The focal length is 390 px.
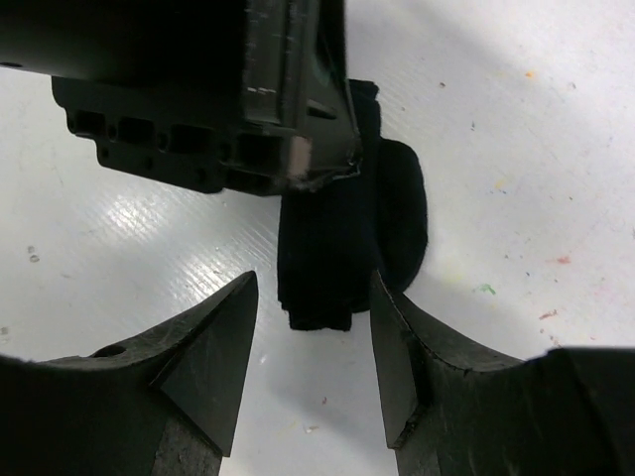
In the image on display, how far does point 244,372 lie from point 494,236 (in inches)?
5.15

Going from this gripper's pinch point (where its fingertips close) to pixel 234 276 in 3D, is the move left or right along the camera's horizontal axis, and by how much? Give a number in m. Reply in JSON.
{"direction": "left", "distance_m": 0.039}

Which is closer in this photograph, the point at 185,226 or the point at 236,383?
the point at 236,383

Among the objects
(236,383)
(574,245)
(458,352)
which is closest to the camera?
(458,352)

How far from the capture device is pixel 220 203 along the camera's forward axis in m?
0.194

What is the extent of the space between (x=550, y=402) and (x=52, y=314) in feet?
0.741

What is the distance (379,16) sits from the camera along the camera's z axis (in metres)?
0.197

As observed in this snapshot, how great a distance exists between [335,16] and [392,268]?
10.0 centimetres

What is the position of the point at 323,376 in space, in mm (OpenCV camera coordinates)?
(-1, 67, 186)

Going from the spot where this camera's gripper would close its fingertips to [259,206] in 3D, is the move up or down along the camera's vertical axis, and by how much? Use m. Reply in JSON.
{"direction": "up", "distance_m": 0.033}

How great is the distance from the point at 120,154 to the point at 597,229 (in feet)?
0.667

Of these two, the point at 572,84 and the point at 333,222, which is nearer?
the point at 333,222

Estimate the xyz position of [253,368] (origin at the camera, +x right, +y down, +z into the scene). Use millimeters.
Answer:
(-35, 64, 188)

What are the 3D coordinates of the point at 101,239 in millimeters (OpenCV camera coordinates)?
(-113, 2, 195)

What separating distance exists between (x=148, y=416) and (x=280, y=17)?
7.4 centimetres

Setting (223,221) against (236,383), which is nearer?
(236,383)

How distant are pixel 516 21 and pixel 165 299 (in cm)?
22.4

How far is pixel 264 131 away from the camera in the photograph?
0.075 m

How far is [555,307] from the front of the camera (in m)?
0.184

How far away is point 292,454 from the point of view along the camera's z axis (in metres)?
0.184

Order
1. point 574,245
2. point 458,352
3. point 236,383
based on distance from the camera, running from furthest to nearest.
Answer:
point 574,245 > point 236,383 > point 458,352

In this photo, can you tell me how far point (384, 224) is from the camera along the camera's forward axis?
17.3 cm

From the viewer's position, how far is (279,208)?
192 mm

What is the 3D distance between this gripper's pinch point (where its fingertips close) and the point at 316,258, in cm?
1.7

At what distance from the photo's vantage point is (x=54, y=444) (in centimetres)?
4.6

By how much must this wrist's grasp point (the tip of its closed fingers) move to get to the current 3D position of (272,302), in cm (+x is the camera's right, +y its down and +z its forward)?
(-2.1, 1.4, 4.0)

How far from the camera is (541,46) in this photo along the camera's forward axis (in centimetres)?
19.2
